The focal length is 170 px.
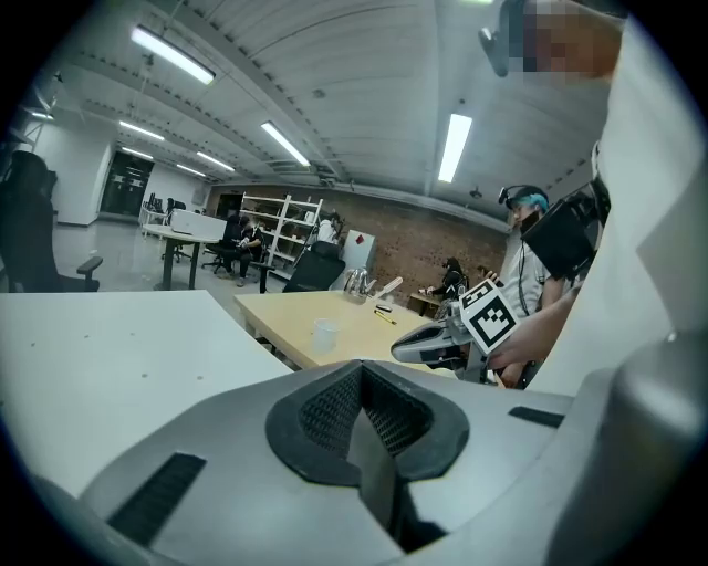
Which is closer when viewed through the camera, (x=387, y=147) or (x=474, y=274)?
(x=387, y=147)

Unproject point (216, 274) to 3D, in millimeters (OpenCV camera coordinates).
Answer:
(-2538, -102, 2472)

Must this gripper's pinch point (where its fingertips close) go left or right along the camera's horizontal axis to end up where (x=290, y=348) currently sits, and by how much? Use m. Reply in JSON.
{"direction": "left", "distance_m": 0.183}

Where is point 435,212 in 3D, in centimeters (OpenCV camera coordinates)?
(159.8, -140.5, 315.5)

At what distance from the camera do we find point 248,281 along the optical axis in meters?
2.780

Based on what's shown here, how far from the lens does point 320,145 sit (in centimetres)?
243.6

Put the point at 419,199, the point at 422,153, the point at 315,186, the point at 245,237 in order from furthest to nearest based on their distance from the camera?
the point at 315,186 > the point at 419,199 > the point at 245,237 > the point at 422,153

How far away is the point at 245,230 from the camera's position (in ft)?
8.739

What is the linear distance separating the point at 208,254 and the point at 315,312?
15.080 feet

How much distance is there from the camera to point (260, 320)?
45.3 cm

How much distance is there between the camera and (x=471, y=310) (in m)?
0.187

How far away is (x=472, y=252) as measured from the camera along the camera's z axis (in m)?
2.930

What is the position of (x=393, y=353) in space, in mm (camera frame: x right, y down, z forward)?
(57, 118, 256)

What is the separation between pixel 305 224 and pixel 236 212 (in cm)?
168.2

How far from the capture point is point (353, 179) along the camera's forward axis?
3.644 m

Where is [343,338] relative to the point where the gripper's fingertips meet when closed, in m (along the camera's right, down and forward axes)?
(-0.055, 0.134, 0.406)

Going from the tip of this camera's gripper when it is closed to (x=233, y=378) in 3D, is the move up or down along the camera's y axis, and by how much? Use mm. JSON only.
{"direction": "down", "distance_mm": 115}

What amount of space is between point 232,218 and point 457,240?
4.522 m

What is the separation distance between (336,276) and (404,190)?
10.123 ft

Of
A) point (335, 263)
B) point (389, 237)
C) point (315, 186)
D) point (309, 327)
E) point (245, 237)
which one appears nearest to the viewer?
point (309, 327)

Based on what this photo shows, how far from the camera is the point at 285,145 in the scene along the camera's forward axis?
84.60 inches

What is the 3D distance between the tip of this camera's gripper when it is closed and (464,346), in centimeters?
17.3

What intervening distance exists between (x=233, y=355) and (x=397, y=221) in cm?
356.4

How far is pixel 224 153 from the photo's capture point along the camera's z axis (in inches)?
122.58

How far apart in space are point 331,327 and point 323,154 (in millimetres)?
3324

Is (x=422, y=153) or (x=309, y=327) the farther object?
(x=422, y=153)

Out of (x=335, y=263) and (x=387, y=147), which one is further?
(x=387, y=147)
